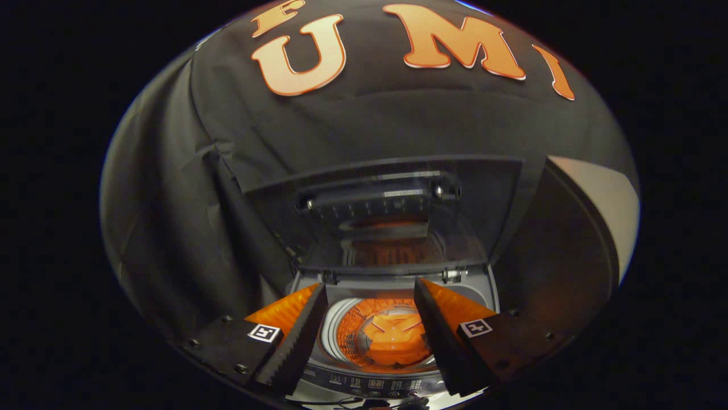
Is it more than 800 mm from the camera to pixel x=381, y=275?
no
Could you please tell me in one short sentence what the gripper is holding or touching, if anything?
The gripper does not appear to be holding anything.
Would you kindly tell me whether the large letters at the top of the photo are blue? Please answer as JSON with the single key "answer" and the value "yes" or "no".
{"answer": "no"}
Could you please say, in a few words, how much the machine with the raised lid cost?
Sorry, the photo can't tell.
